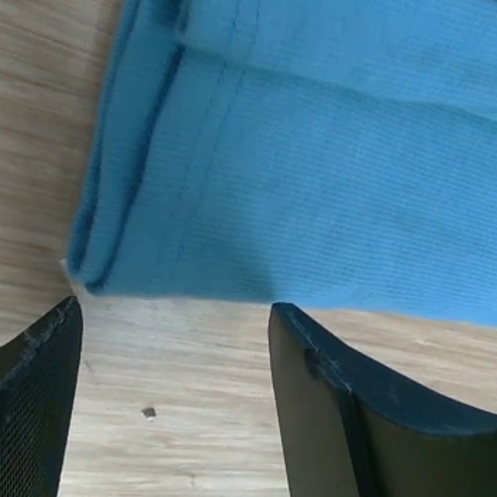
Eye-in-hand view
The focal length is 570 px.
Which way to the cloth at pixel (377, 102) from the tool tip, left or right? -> Right
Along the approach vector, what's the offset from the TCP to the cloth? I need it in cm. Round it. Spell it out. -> Four centimetres
